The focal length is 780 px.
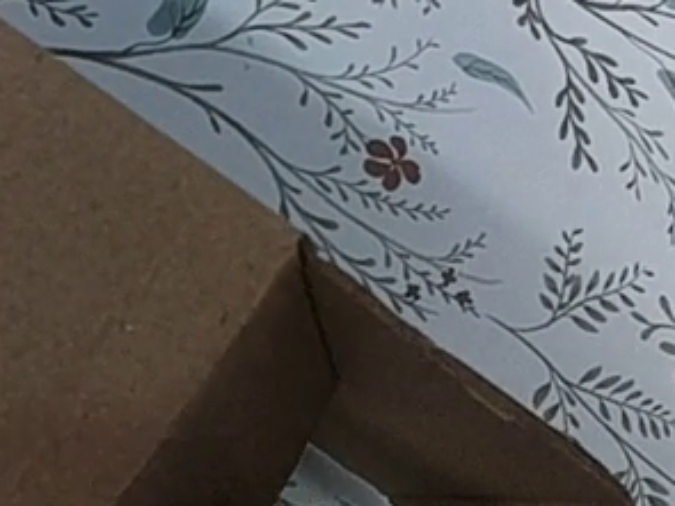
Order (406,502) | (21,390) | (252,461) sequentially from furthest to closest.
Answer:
(406,502) > (252,461) > (21,390)

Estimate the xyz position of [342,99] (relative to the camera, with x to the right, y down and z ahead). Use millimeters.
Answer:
(1, -38, 192)

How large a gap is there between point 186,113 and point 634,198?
12.3 centimetres

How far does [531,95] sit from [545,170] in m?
0.021

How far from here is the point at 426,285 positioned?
0.616 feet

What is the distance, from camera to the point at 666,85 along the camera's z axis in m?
0.216

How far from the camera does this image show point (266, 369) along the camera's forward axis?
3.69 inches

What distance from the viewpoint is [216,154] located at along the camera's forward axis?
18.2 cm

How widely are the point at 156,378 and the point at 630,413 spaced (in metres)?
0.152

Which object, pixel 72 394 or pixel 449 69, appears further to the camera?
pixel 449 69

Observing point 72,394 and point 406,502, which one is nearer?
point 72,394

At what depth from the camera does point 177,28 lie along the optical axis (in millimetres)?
186

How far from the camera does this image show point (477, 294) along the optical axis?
0.190 metres

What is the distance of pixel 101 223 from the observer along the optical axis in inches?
3.23

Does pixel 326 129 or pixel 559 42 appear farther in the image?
pixel 559 42

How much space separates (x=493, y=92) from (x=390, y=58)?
0.029 meters

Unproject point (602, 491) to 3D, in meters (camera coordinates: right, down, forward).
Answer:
(0.036, 0.032, 0.097)

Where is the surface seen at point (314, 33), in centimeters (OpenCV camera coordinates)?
(-0.5, -5.6, 19.4)

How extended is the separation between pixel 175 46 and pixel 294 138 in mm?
37

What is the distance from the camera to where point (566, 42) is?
211mm

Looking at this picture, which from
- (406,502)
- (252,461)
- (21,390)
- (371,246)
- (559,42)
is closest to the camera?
(21,390)

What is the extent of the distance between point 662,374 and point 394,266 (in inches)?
3.19

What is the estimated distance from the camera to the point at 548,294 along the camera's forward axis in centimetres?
19.5
